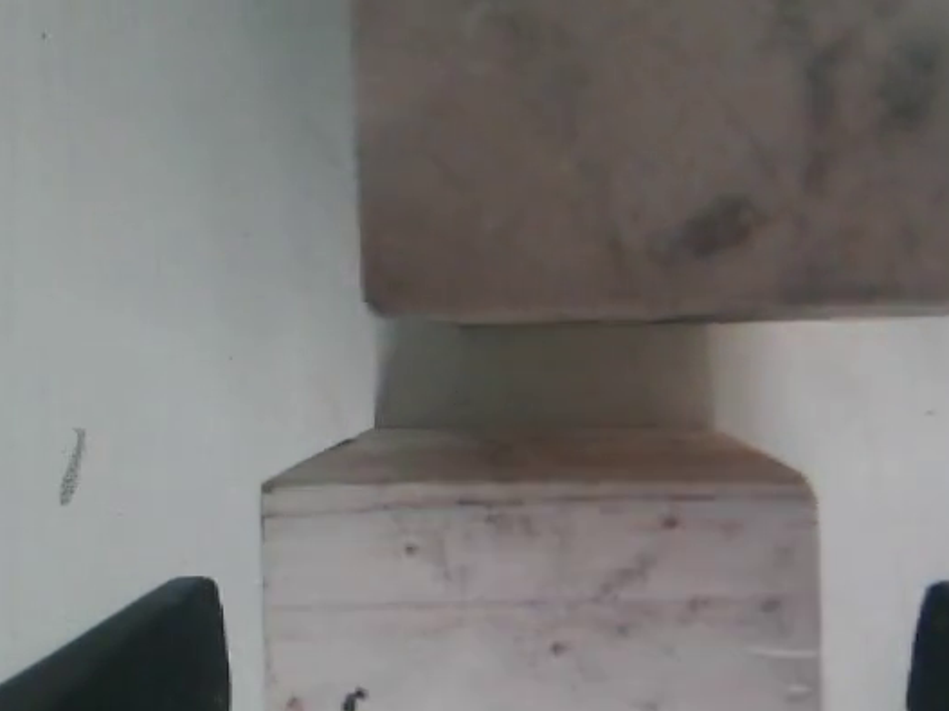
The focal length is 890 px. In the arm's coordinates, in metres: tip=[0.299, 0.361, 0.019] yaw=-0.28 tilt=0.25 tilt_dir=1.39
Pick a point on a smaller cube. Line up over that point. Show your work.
Smaller cube: pixel (537, 614)
Going straight down, the gripper lands at: (564, 637)
Offset right in the image ≈ -0.003 m
Offset up in the image ≈ 0.015 m
Image right, in the arm's axes = (cos(yaw), sin(yaw)) = (cos(-0.28), sin(-0.28)) = (0.961, -0.276)
Image up, in the arm's axes = (-sin(yaw), cos(yaw)) = (0.276, 0.961)
Move = offset right * image right + offset up * image up = -0.003 * (0.961, -0.276) + 0.015 * (0.276, 0.961) = (0.001, 0.015) m
Target = tip + move = (0.299, 0.361) + (0.001, 0.015) = (0.300, 0.376) m
Distance to move = sqrt(0.001^2 + 0.015^2) = 0.015 m
Lined up to begin with (within 0.02 m)? 0.015 < 0.02, so yes
